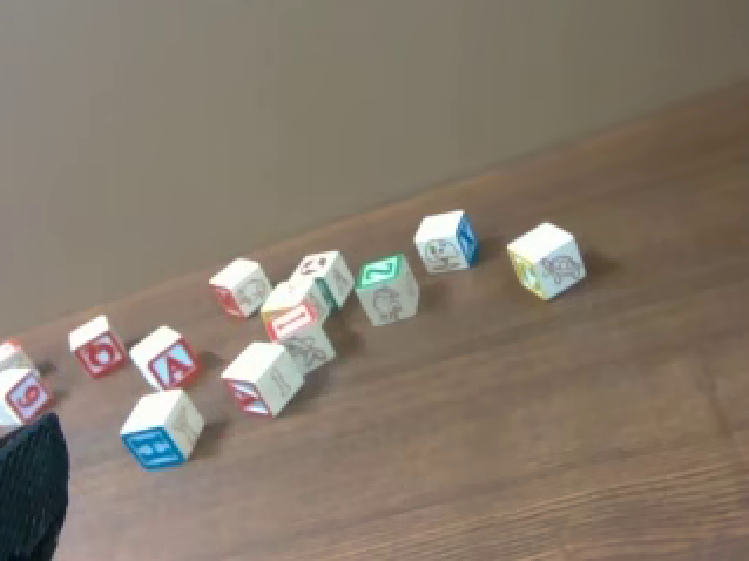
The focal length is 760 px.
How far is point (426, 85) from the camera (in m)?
0.614
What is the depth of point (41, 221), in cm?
66.1
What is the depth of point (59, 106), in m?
0.616
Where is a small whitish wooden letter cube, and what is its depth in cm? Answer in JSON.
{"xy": [543, 252], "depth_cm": 44.4}
